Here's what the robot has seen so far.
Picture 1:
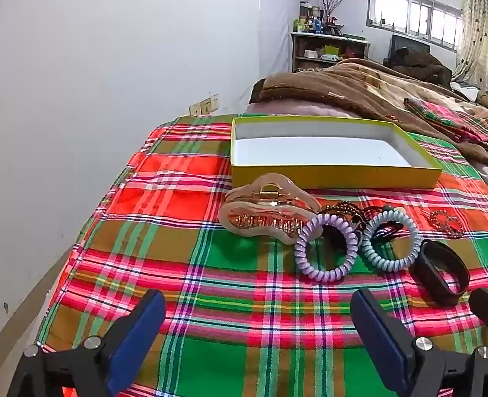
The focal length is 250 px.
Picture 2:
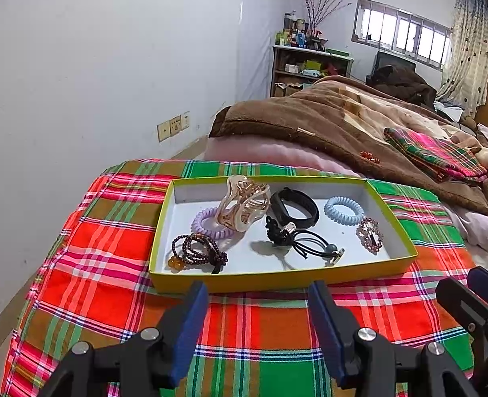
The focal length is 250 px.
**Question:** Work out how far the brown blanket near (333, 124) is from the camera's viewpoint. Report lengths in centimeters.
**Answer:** around 59.8 cm

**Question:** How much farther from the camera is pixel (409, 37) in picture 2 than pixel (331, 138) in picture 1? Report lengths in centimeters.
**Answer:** 133.9 cm

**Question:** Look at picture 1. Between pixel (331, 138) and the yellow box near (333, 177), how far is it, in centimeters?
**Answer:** around 14.4 cm

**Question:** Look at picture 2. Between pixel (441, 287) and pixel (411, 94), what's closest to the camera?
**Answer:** pixel (441, 287)

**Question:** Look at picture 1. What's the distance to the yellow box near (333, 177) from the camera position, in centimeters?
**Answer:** around 25.8 cm

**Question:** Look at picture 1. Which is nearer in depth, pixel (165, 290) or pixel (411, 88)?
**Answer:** pixel (165, 290)

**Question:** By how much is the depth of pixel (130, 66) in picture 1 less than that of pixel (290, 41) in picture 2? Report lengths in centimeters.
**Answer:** 120.6 cm

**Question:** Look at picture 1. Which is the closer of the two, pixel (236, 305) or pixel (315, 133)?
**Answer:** pixel (236, 305)

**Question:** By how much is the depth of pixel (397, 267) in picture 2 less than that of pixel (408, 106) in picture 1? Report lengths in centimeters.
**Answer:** 46.6 cm

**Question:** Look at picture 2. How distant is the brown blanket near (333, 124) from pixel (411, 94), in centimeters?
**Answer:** around 188.1 cm

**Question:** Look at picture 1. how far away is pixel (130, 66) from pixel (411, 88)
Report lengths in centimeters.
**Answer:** around 126.3 cm

